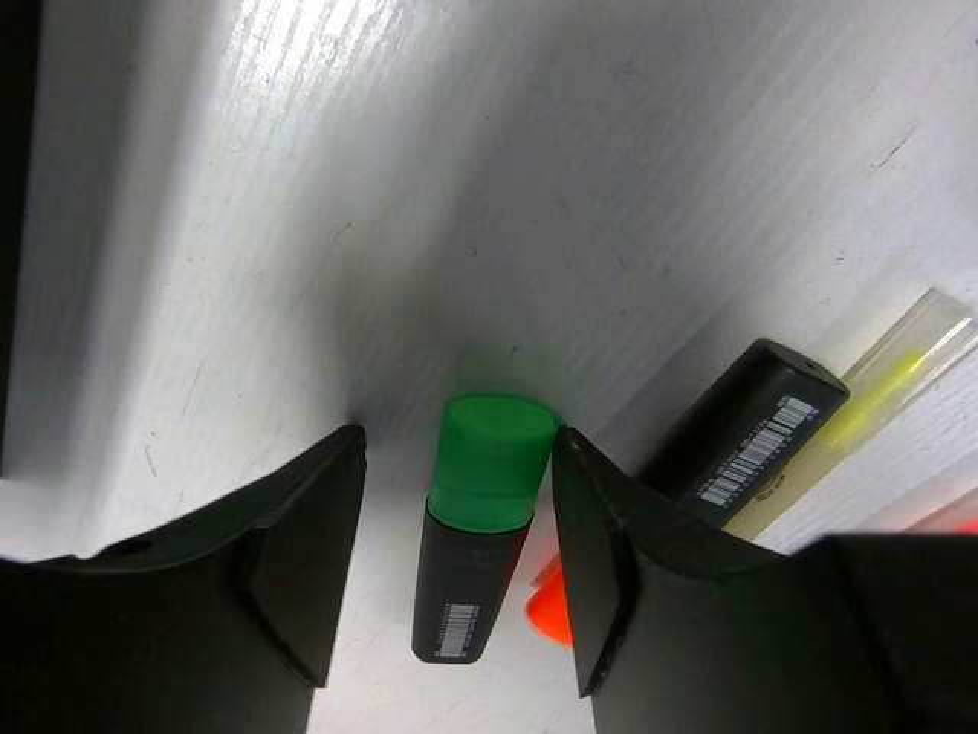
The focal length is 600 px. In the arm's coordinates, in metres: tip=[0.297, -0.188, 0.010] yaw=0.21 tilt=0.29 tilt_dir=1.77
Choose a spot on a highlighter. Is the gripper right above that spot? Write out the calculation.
Highlighter: at (497, 436)
Going straight down, the gripper lands at: (455, 440)
Gap right in the image ≈ 0.010 m
Gap up in the image ≈ 0.009 m
Image right, in the arm's axes = (cos(yaw), sin(yaw)) = (cos(0.21), sin(0.21)) = (0.978, 0.208)
Image up, in the arm's axes = (-sin(yaw), cos(yaw)) = (-0.208, 0.978)
Move = gap right × image right + gap up × image up = 0.010 × (0.978, 0.208) + 0.009 × (-0.208, 0.978) = (0.008, 0.011) m
Goal = tip + move = (0.297, -0.188) + (0.008, 0.011) = (0.305, -0.177) m
Distance to move = √(0.008² + 0.011²) = 0.014 m
Lined up (within 0.02 m)? 0.014 < 0.02, so yes
